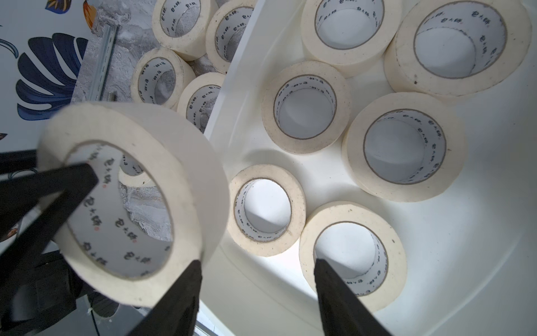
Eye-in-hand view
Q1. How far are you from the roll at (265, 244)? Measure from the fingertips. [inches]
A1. 6.5

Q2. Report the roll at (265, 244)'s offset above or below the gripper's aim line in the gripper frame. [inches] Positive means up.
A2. -4.5

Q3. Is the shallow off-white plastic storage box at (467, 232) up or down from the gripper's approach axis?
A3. down

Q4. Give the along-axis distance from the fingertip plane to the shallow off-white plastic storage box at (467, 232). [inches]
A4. 4.1

